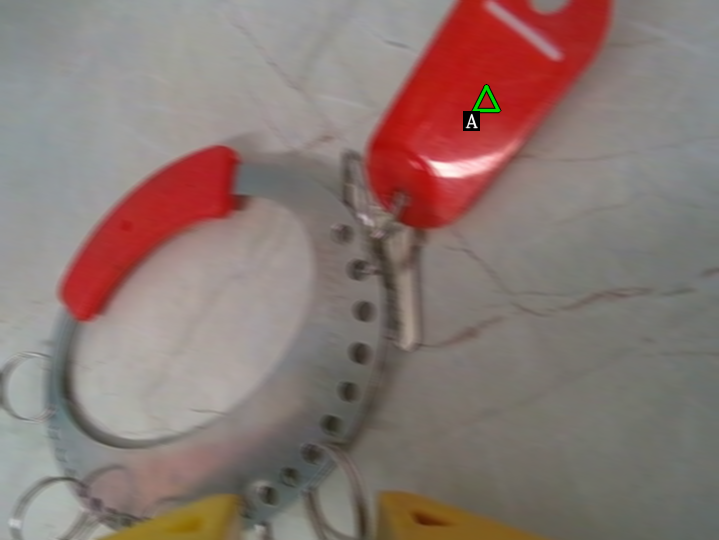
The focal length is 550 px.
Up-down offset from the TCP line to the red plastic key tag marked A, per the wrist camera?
0.065 meters up
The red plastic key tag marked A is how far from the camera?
0.088 meters
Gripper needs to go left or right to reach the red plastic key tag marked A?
Right
